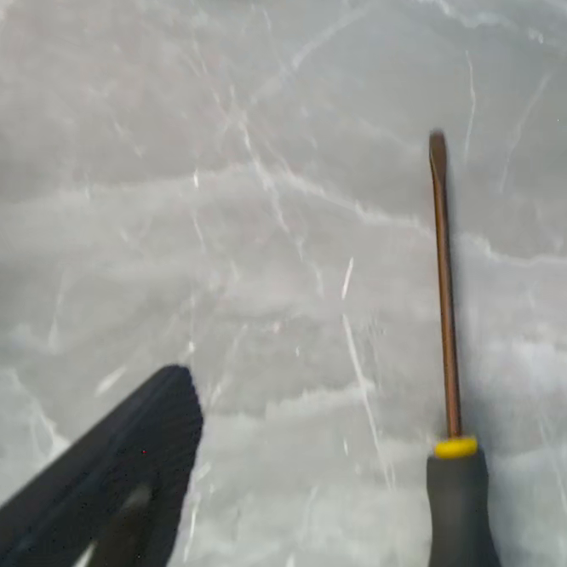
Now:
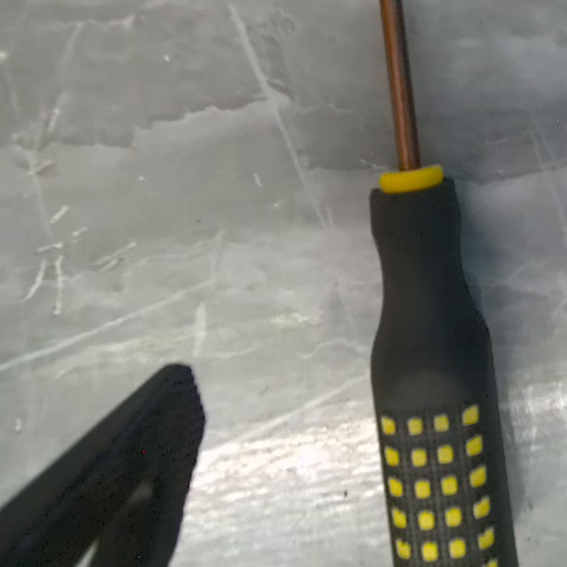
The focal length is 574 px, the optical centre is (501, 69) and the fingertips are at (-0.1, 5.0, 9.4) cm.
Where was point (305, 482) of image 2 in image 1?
out of view
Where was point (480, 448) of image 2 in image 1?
out of view
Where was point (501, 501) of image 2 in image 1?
out of view
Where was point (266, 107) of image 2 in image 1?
[359, 391]
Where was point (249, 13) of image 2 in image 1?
[355, 322]
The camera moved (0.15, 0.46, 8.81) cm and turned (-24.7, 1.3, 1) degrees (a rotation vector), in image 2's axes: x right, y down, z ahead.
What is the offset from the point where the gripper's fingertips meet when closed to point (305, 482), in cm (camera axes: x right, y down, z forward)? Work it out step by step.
Match in image 1: out of view, so can't triangulate
Depth by eye ≈ 13.8 cm
Right of the camera ≈ -4.7 cm
Down from the camera ≈ 9.3 cm
From the fingertips = (right, down, depth) - fingertips = (-4.7, 9.3, 13.8) - (-0.1, 5.0, 9.4) = (-4.6, 4.3, 4.4) cm
If I closed now, would that point be between the fingertips? no
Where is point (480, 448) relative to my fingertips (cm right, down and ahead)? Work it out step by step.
Match in image 1: out of view, so can't triangulate
Depth by eye ≈ 11.4 cm
Right of the camera ≈ -0.4 cm
Down from the camera ≈ 7.1 cm
From the fingertips = (right, down, depth) - fingertips = (-0.4, 7.1, 11.4) - (-0.1, 5.0, 9.4) = (-0.3, 2.1, 2.0) cm
If I closed now, would that point be between the fingertips? no
